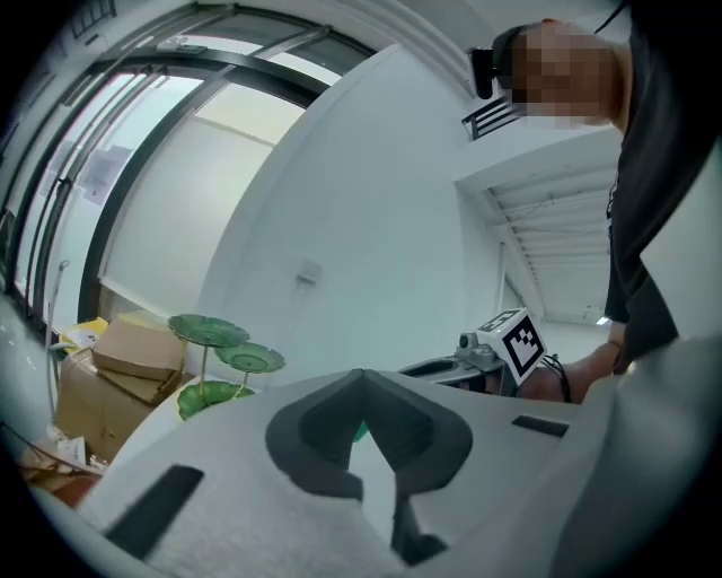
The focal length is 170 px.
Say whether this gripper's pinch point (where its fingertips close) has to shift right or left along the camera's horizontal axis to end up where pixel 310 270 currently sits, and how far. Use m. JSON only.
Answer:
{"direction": "left", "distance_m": 0.212}

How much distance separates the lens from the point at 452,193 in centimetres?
119.9

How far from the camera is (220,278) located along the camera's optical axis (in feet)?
1.731

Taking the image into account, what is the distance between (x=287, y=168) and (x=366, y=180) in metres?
0.403

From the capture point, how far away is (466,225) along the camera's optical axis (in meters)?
1.281

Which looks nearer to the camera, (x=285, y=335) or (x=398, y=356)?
(x=285, y=335)

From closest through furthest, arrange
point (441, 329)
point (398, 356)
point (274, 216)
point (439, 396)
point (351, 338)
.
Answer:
point (439, 396), point (274, 216), point (351, 338), point (398, 356), point (441, 329)

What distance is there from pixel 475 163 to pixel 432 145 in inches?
14.92

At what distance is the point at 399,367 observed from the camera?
937mm

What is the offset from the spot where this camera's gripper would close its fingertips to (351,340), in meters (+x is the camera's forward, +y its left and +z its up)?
(0.685, 0.052, -0.216)

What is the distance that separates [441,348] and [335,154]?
54.60 inches

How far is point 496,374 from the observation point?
0.146 metres

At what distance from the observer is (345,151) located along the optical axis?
76.5cm

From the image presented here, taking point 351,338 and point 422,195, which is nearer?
point 351,338

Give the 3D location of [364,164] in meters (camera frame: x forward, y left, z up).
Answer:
(0.818, -0.024, 0.657)

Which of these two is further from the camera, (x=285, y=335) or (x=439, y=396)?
(x=285, y=335)

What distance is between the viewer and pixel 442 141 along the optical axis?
1.188 meters

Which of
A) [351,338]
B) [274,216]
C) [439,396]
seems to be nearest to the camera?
[439,396]

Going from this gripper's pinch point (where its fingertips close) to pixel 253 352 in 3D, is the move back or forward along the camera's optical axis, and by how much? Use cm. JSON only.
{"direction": "forward", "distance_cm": 35.5}

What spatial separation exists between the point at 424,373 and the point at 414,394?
168 mm

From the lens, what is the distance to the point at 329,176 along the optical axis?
2.399 ft

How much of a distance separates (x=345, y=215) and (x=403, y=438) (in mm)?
822

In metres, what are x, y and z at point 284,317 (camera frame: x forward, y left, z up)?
(0.657, 0.310, -0.137)

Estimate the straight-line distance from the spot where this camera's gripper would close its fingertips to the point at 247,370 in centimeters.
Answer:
40.0

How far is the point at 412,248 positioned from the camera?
0.970 meters

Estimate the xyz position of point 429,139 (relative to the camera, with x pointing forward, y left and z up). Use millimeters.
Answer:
(1094, -566, 1197)

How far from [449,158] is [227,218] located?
177.7 centimetres
